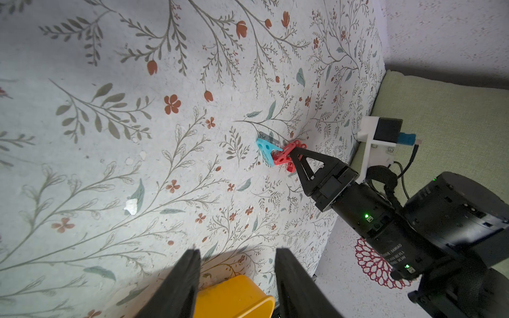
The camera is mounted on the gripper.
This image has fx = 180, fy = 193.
### From fingertips to the teal-blue plastic clothespin seen at [266, 147], what's the distance (m)?
0.175

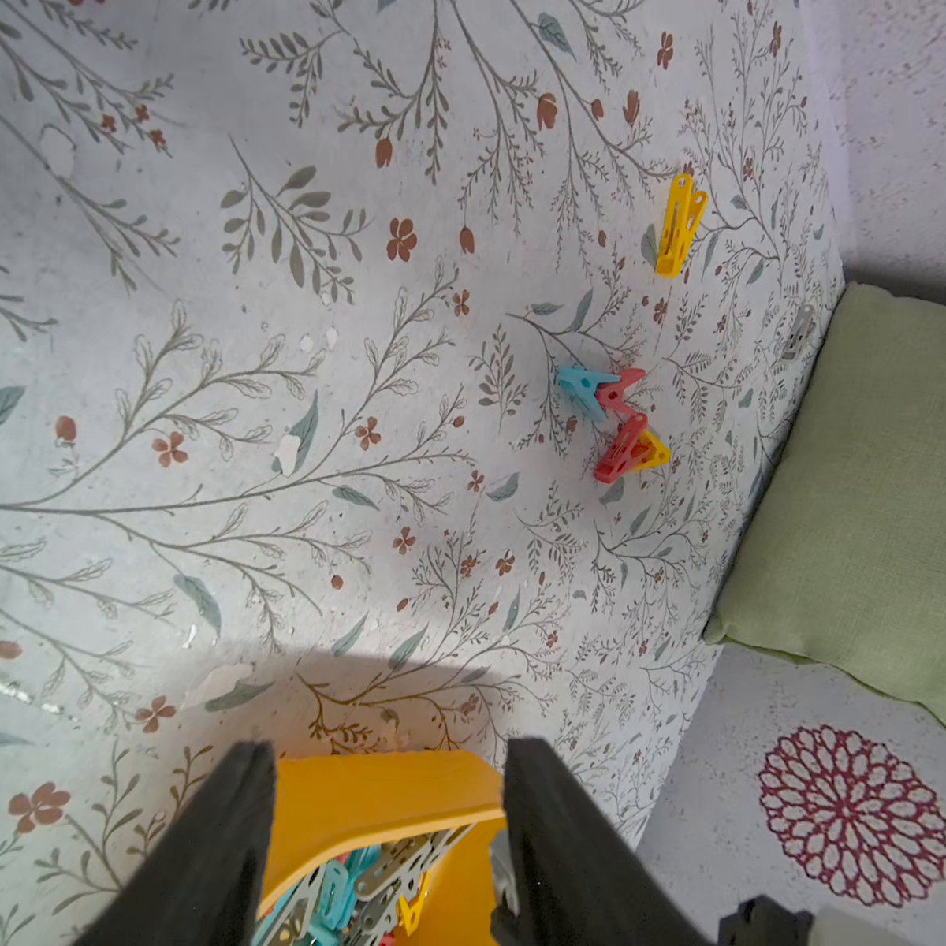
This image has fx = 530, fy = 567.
### From fingertips to the teal-blue plastic clothespin seen at [578, 382], what's the distance (m)?
0.260

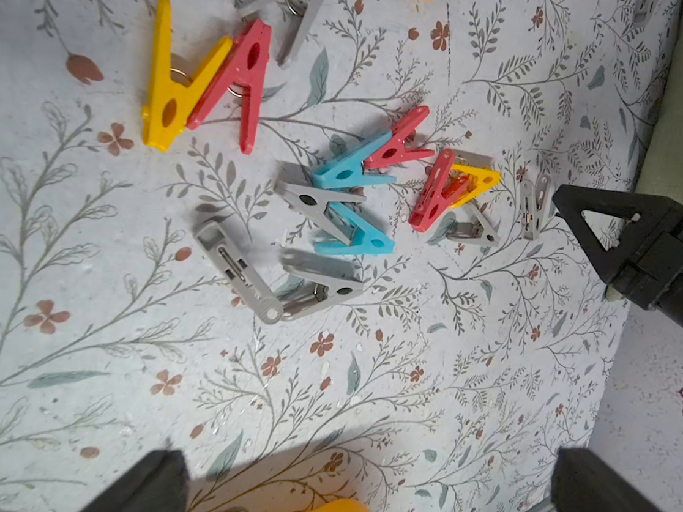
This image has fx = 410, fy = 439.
### From fingertips to the teal clothespin seen at [369, 240], what's the distance (m)?
0.169

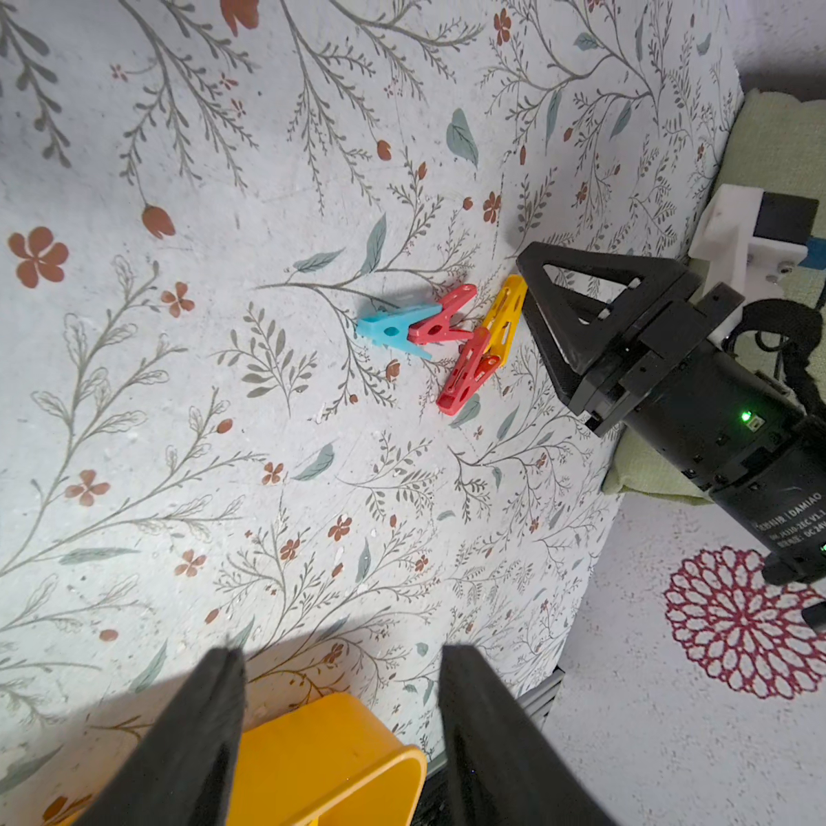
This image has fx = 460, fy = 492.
### From fingertips to the teal clothespin seen at [383, 328], what's the distance (m)?
0.165

